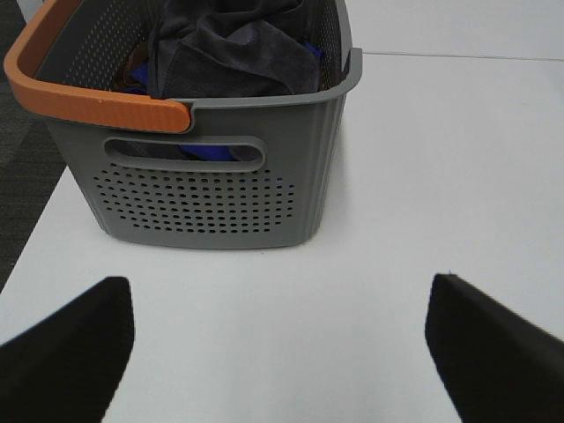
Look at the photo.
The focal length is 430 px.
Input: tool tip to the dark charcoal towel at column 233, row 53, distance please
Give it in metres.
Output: 0.43 metres.
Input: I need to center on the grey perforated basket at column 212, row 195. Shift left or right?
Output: Left.
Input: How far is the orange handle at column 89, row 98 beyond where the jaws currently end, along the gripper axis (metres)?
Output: 0.19 metres.
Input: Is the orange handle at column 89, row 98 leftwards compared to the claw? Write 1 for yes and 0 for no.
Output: 1
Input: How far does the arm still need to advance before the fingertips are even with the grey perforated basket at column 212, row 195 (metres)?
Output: 0.24 metres.
